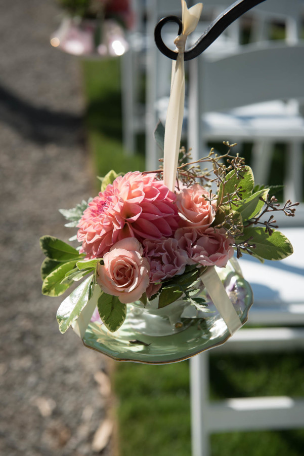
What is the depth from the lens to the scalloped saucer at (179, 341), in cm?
58.3
